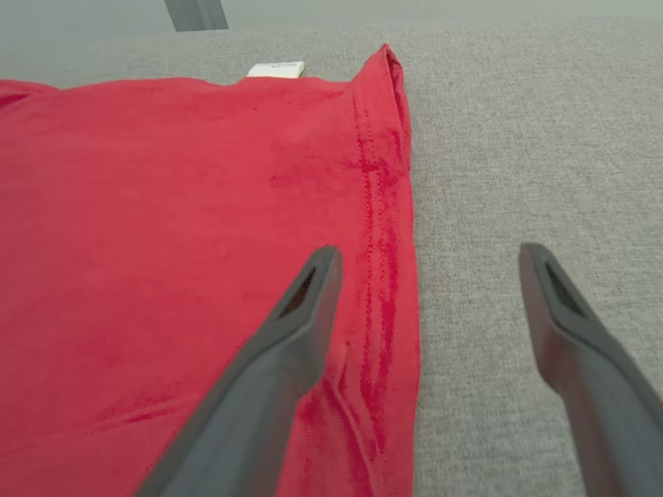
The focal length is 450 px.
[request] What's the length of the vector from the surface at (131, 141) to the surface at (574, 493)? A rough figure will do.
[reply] Around 22 cm.
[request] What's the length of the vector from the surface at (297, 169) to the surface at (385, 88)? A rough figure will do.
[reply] Around 5 cm.
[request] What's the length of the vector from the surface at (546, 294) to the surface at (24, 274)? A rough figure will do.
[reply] Around 17 cm.
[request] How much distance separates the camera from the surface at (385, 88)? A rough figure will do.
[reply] Around 19 cm.
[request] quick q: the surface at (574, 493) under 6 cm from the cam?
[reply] No.
